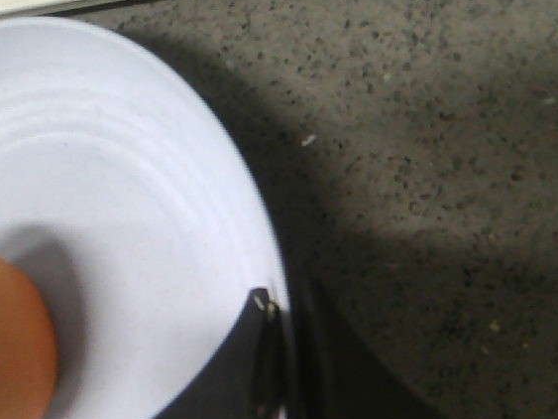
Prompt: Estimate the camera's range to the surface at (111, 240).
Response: 16.2 centimeters

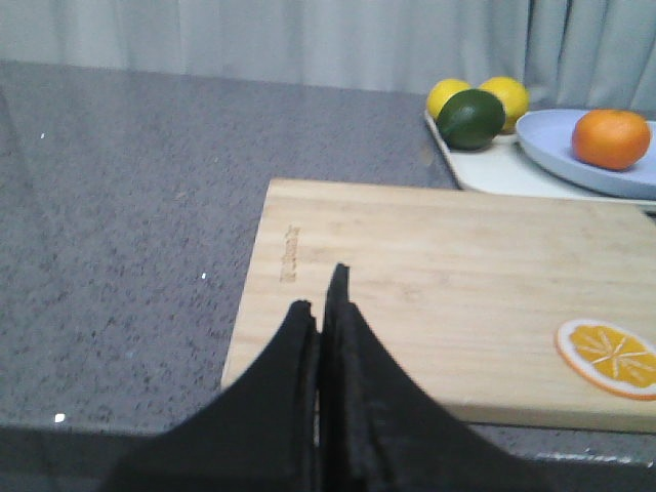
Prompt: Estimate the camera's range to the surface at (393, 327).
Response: 29.2 centimeters

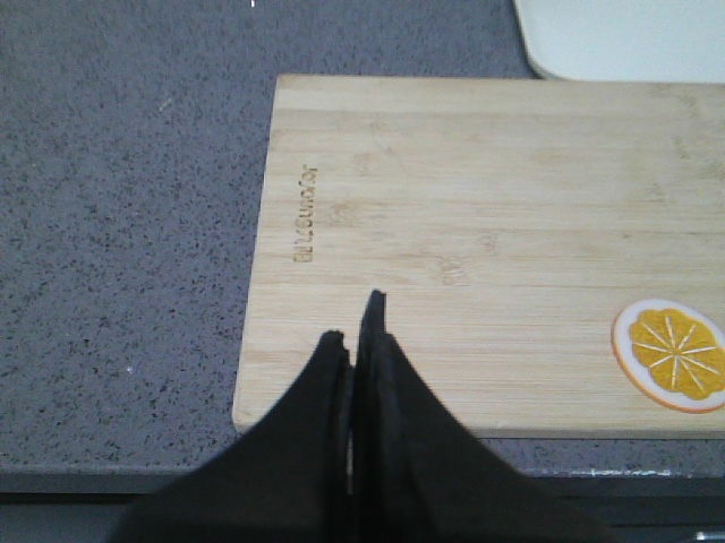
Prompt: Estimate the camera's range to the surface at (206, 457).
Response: 25.1 centimeters

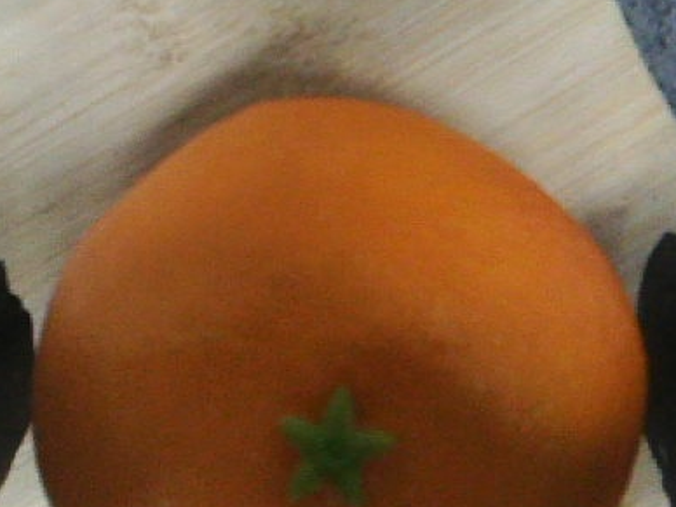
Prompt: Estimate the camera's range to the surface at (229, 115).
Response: 13.6 centimeters

